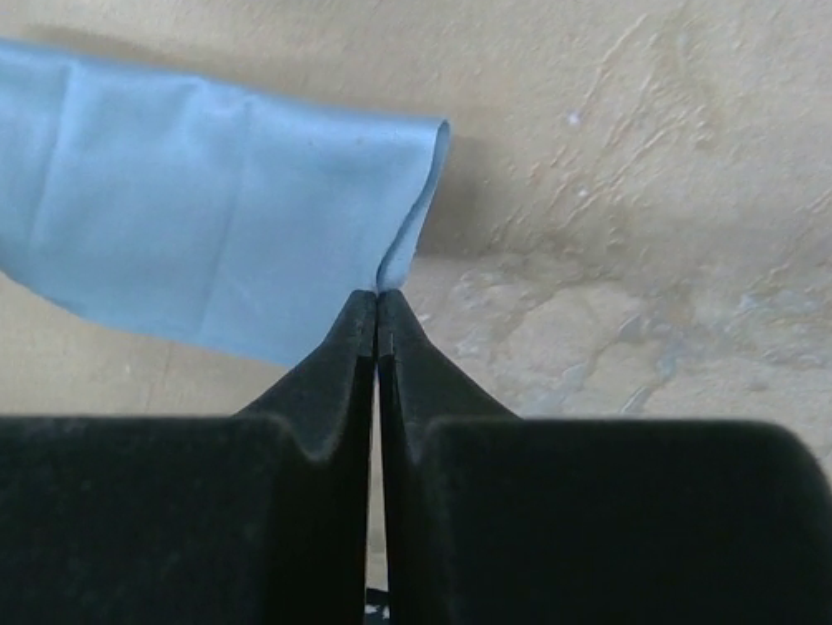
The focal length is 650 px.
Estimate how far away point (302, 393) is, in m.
0.088
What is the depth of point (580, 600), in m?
0.029
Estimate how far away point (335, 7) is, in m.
0.166
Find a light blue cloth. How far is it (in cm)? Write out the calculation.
Location: (178, 206)
Edge pixels: (123, 329), (170, 71)
Apparent span = √((170 − 123)² + (329 − 71)²) = 262 px
True span ≈ 6.8 cm
Distance from the camera = focal length × true span / apparent span = 650 × 6.8 / 262 = 16.9 cm
